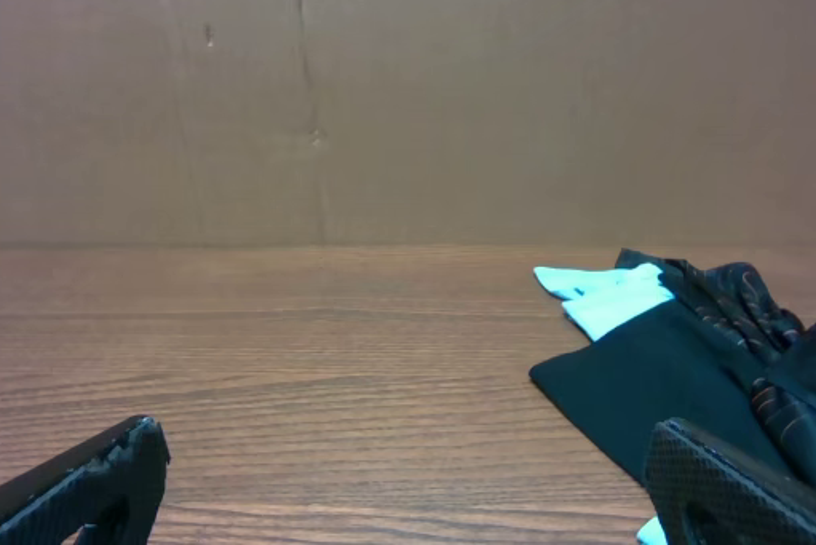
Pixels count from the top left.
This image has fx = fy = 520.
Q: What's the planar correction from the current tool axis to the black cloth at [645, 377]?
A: 0.17 m to the right, 0.17 m down
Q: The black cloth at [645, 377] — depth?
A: 0.38 m
